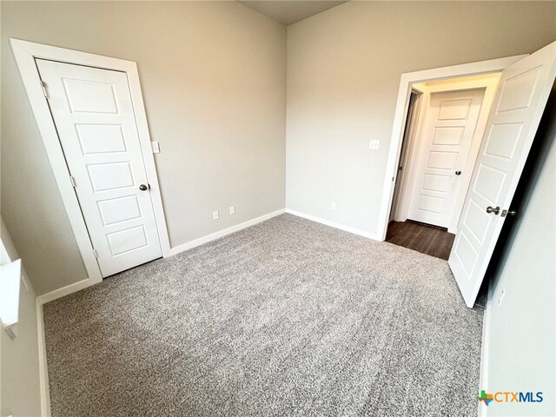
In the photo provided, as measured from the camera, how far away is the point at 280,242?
3.00 metres

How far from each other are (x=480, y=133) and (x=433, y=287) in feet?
8.05

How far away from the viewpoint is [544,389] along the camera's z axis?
0.74m

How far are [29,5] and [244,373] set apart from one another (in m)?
2.97

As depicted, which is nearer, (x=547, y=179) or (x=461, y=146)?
(x=547, y=179)

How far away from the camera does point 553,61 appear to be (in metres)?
1.31

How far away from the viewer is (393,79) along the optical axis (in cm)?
254

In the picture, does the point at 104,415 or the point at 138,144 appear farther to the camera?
the point at 138,144

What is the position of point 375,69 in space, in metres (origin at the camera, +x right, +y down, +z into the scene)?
(1.21, -1.72, 2.63)

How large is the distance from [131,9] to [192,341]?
2902mm

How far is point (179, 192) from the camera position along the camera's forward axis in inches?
104

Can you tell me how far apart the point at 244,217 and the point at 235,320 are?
1.91 meters

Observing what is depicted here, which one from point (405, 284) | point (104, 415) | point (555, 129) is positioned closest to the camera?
point (104, 415)

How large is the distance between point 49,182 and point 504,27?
413 centimetres

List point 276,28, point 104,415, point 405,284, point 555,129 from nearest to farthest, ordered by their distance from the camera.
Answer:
point 104,415
point 555,129
point 405,284
point 276,28

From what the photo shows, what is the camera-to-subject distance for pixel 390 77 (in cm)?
255

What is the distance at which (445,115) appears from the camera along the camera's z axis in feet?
10.8

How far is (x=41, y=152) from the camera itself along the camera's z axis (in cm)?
173

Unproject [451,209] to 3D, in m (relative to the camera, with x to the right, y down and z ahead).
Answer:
(2.80, 0.02, 3.45)

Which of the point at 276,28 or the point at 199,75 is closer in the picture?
the point at 199,75

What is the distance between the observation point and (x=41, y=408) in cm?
112

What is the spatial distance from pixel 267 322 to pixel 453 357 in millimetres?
1311

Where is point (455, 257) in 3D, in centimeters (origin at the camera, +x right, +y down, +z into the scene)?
(191, 53, 229)
